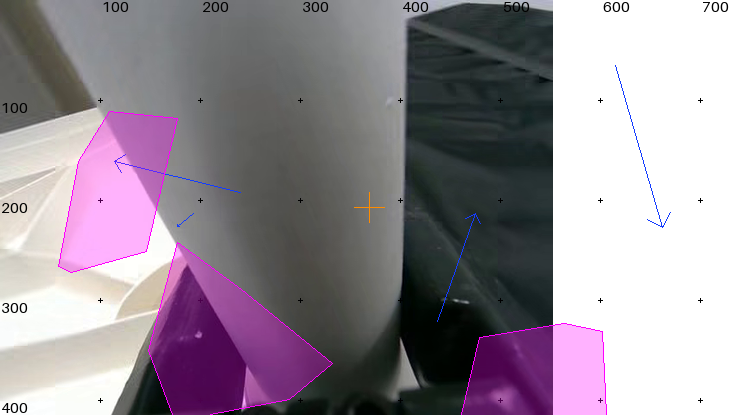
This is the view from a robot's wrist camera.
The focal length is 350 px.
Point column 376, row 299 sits 5.6 centimetres from the camera.
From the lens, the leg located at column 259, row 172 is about 5.4 centimetres away.
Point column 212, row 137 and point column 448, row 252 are 4.5 centimetres apart.
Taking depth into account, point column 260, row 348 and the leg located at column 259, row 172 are 3.0 centimetres apart.
